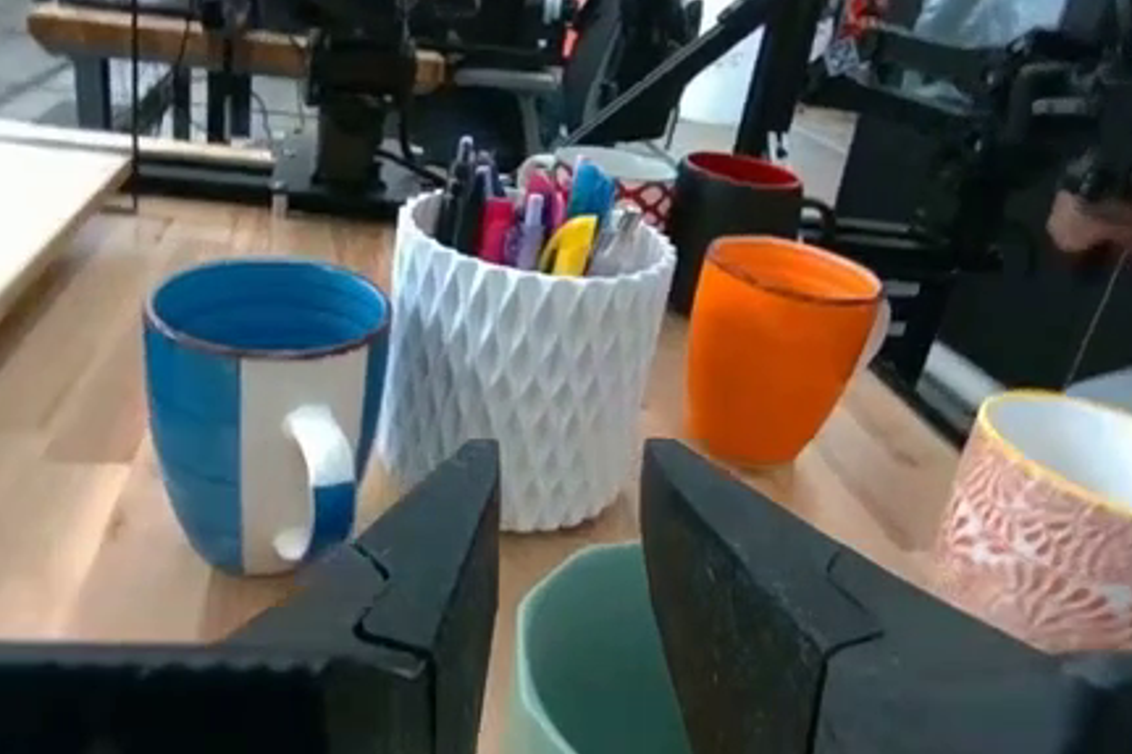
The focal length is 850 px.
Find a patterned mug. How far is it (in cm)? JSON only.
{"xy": [1104, 518], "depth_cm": 25.8}
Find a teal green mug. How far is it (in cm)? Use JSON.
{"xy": [594, 734], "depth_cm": 20.7}
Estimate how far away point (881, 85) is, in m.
0.97
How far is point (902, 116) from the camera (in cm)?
94.1
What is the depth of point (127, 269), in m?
0.56
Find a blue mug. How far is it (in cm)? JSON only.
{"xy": [263, 327], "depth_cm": 34.6}
